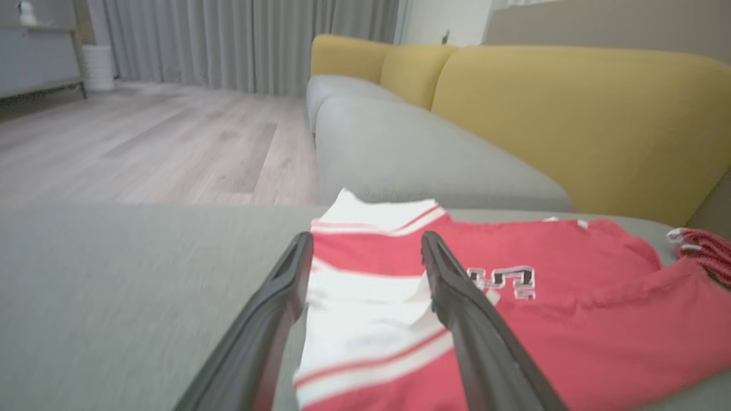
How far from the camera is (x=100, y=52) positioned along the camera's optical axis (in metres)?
2.162

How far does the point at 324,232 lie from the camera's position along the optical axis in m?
0.280

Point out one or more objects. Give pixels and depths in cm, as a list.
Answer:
- white sleeve (365, 307): 19.8 cm
- wooden floor (142, 142): 143.3 cm

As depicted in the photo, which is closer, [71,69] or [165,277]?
[165,277]

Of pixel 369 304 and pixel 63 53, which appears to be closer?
pixel 369 304

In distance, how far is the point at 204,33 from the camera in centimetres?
286.0

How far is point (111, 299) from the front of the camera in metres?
0.189

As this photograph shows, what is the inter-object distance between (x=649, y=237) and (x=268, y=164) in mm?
1385

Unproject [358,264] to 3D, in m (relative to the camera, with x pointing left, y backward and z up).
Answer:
(0.006, -0.245, -0.041)

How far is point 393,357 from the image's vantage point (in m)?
0.164

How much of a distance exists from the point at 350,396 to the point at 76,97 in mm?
3146

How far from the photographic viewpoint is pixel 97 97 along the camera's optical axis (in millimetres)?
2140

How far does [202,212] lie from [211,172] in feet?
3.520

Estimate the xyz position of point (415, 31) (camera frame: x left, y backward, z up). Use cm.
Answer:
(-47.2, -259.1, 176.2)

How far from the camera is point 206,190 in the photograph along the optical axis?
1086 mm

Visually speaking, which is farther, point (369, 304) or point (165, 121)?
point (165, 121)

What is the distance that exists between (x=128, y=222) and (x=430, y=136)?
721 mm

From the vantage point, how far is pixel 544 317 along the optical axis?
0.213 meters
